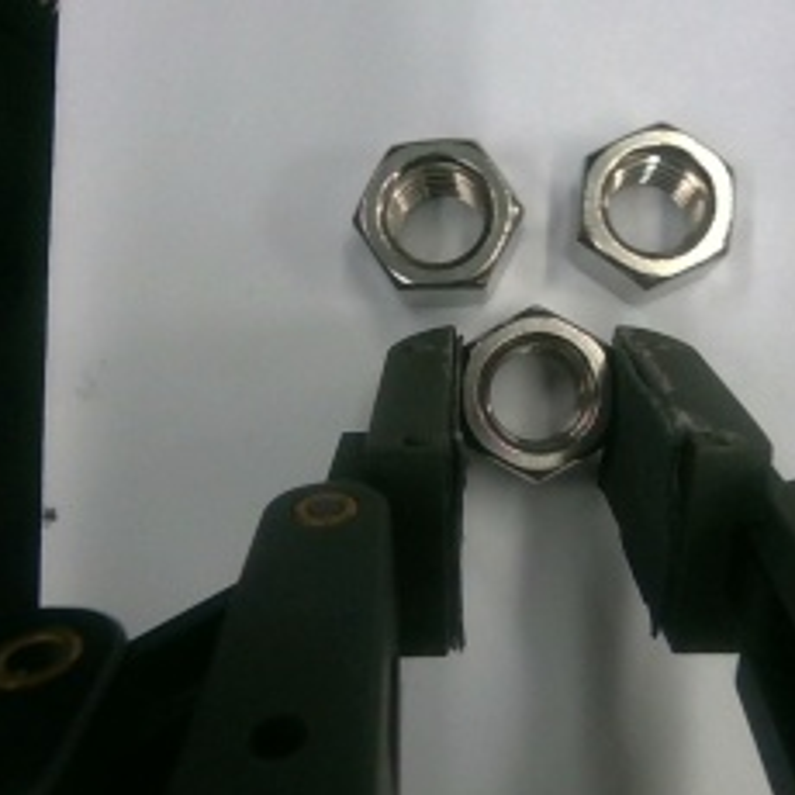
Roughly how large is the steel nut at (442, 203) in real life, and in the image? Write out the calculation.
True span ≈ 2.2 cm
Edge pixels: (407, 294), (467, 143)
Span in pixels = √((467 − 407)² + (294 − 143)²) = 162 px
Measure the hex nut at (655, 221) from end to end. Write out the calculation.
True span ≈ 2.2 cm
Edge pixels: (655, 126), (655, 292)
Span in pixels = 292 − 126 = 166 px
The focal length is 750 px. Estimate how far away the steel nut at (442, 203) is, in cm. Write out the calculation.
Distance = focal length × true span / span in pixels = 750 × 2.2 / 162 = 10.2 cm
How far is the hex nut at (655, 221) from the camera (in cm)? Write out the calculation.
Distance = focal length × true span / span in pixels = 750 × 2.2 / 166 = 9.9 cm
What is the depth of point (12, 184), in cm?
12.1
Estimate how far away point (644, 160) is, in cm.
10.4
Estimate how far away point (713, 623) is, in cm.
8.0
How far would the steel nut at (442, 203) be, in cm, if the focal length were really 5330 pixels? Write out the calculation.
Distance = focal length × true span / span in pixels = 5330 × 2.2 / 162 = 72.4 cm
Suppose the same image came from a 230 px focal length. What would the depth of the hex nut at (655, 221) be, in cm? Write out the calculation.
Distance = focal length × true span / span in pixels = 230 × 2.2 / 166 = 3.0 cm
